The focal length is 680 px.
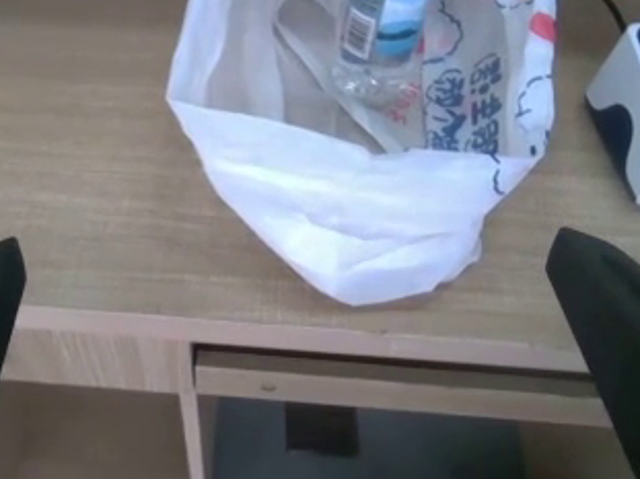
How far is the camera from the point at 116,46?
0.521 m

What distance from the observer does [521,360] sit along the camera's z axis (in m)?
0.418

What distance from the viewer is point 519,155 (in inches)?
16.26

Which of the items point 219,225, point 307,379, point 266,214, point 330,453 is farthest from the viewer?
point 330,453

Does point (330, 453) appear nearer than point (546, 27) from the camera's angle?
No

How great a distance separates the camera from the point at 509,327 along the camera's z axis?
1.361 ft

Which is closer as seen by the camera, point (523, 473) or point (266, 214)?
point (266, 214)

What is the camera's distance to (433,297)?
42.0 centimetres

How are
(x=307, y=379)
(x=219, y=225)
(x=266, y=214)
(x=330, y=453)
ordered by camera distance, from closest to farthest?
(x=266, y=214) < (x=219, y=225) < (x=307, y=379) < (x=330, y=453)

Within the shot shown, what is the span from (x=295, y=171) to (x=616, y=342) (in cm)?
26.5

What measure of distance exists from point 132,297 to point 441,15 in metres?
0.331

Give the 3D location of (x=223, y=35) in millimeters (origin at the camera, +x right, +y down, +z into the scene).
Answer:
(-61, -124, 427)

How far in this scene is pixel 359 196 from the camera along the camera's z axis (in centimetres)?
37.3

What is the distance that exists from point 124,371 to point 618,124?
0.377m

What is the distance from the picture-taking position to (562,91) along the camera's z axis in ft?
1.817

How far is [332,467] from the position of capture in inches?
41.03

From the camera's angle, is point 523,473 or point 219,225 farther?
point 523,473

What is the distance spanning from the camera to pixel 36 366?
1.532 feet

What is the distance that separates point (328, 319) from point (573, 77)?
301mm

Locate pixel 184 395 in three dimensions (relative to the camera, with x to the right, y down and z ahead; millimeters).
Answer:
(-105, 120, 509)

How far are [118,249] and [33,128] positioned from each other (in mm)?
124

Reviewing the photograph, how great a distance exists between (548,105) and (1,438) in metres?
0.774

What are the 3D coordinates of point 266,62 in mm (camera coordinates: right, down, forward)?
(-41, -127, 508)
